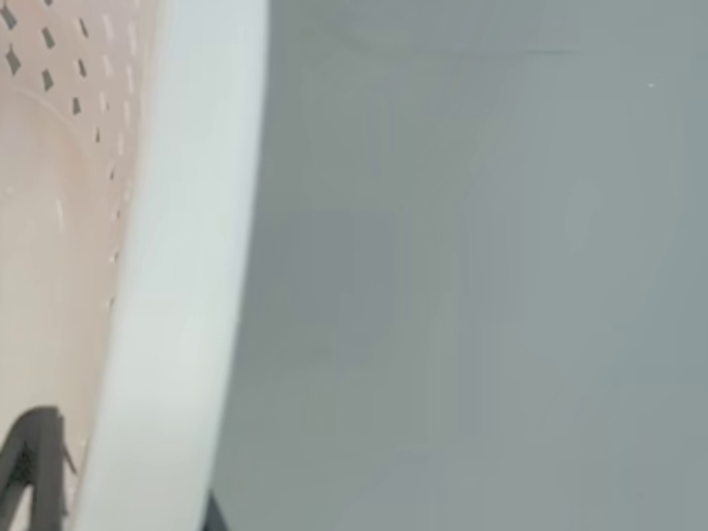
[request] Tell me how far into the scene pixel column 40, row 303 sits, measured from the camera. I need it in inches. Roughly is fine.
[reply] 8 inches
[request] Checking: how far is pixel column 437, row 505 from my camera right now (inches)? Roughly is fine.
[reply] 10 inches
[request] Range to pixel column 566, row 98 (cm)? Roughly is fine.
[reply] 27 centimeters
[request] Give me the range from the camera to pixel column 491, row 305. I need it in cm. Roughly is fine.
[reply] 26 centimeters
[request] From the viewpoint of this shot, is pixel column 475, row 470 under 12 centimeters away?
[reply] no
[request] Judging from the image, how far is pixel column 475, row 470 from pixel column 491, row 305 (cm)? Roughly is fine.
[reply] 5 centimeters
